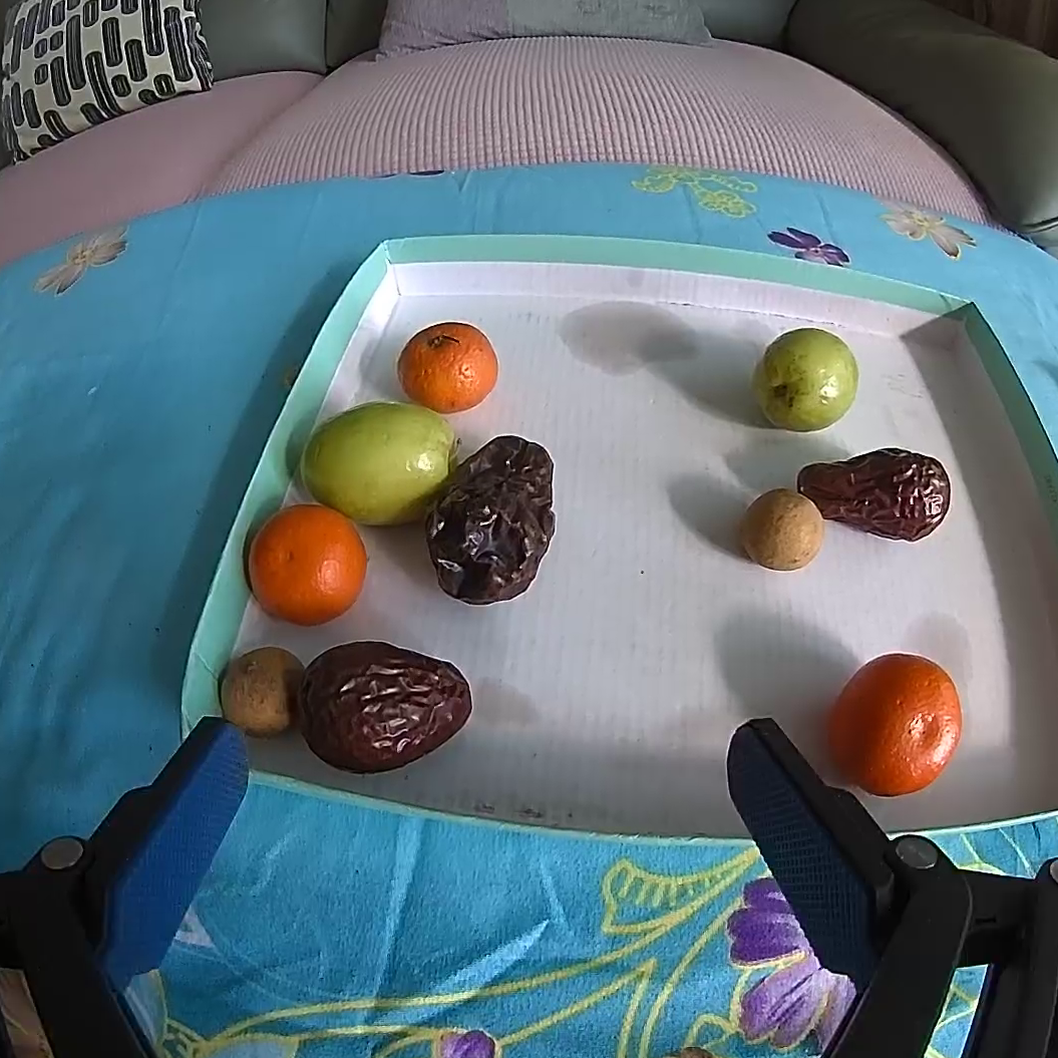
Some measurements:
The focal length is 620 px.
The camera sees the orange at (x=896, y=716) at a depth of 12.7 cm.
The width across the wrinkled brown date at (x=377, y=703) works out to 4.4 cm.
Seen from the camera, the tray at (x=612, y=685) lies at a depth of 17.2 cm.
